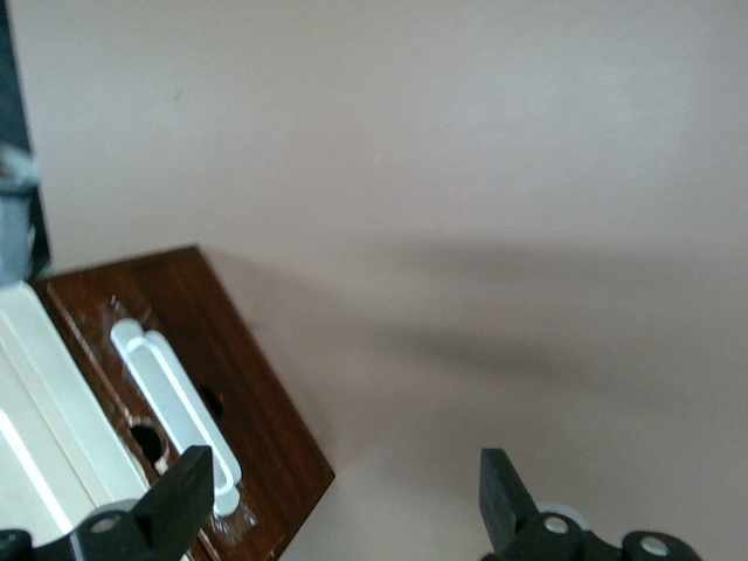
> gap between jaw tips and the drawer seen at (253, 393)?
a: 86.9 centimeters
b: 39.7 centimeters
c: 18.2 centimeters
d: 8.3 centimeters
b
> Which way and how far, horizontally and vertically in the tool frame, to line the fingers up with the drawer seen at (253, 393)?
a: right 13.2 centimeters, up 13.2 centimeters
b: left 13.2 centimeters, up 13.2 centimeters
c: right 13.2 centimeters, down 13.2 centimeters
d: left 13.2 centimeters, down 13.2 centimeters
d
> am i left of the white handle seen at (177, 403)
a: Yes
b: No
b
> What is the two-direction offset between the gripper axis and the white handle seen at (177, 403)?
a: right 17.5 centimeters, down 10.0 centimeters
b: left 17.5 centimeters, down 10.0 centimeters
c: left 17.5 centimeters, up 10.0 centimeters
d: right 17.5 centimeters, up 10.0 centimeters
b
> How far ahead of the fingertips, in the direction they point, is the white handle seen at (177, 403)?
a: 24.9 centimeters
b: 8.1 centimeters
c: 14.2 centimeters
a
